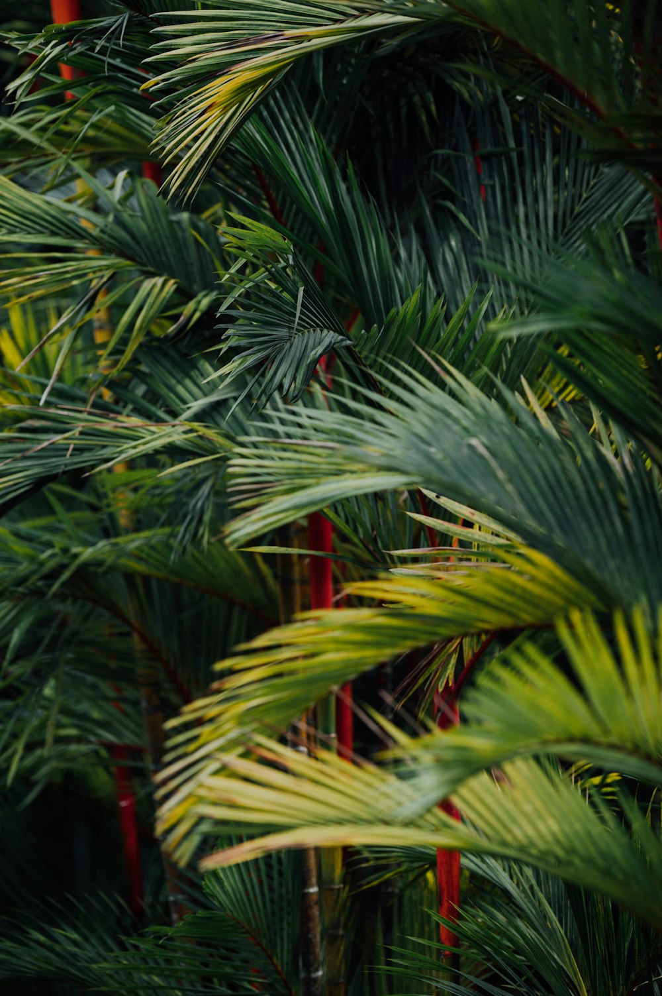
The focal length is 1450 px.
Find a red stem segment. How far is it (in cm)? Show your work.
Location: (128, 827)
Edge pixels: (118, 747), (136, 912)
Size in pixels = √((136 − 118)² + (912 − 747)²) = 166 px
Physical size ≈ 50.0 cm
Distance = focal length × physical size ÷ size in pixels = 1450 × 50.0 ÷ 166 = 436.7 cm
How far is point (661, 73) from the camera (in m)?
2.45
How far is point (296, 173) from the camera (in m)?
3.03
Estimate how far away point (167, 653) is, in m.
3.95
